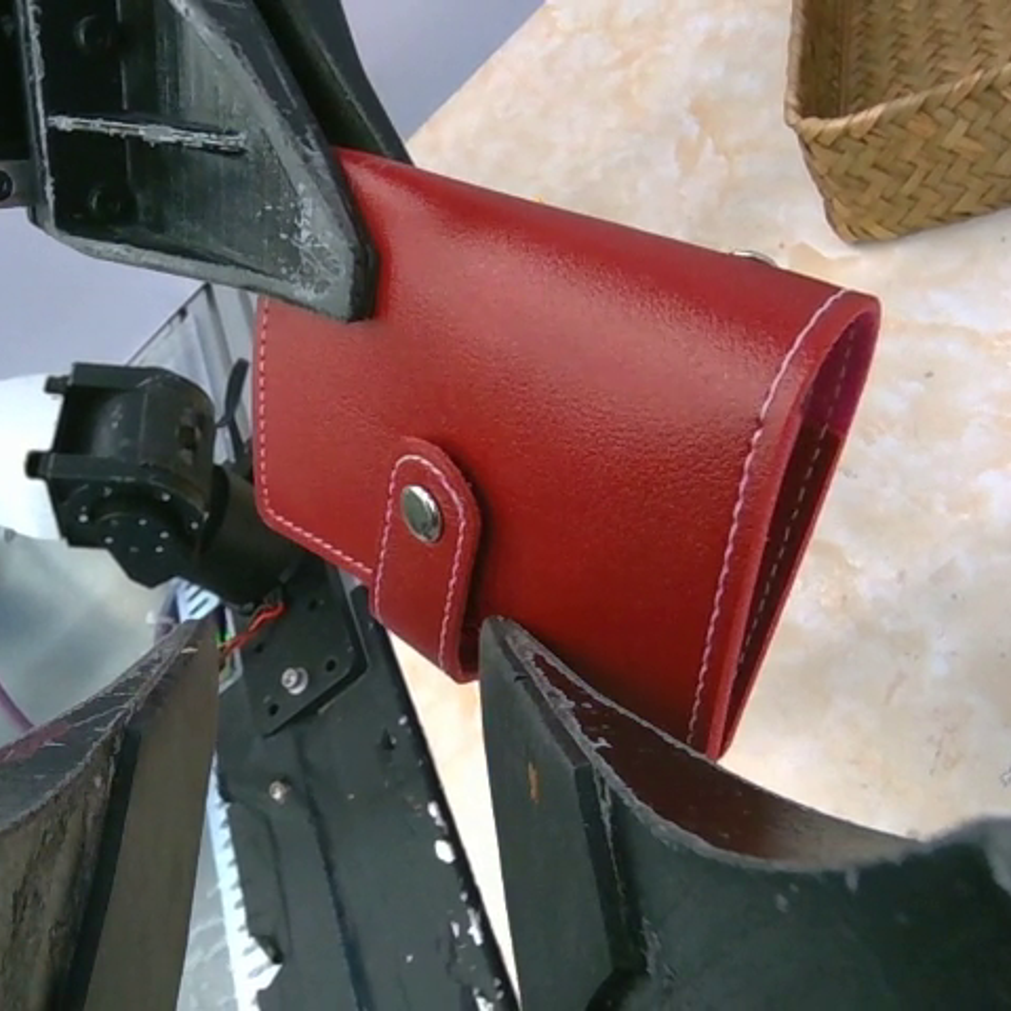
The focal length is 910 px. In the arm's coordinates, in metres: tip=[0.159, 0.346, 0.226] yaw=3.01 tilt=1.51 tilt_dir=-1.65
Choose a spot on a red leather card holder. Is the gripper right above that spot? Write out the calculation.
Red leather card holder: at (550, 441)
Spot straight below the gripper: (784, 884)
Gap right in the picture ≈ 0.046 m, after correcting for the viewing angle (in raw pixels, the point is left of the landing spot)
Gap up in the picture ≈ 0.009 m
Picture right, in the arm's axes = (cos(yaw), sin(yaw)) = (cos(3.01), sin(3.01)) = (-0.991, 0.131)
Picture up, in the arm's axes = (-sin(yaw), cos(yaw)) = (-0.131, -0.991)
Move = gap right × picture right + gap up × picture up = 0.046 × (-0.991, 0.131) + 0.009 × (-0.131, -0.991) = (-0.047, -0.003) m
Goal = tip + move = (0.159, 0.346) + (-0.047, -0.003) = (0.112, 0.343) m
Length of the move = √((-0.047)² + (-0.003)²) = 0.047 m
Lined up (within 0.02 m)? 0.047 ≥ 0.02, so no
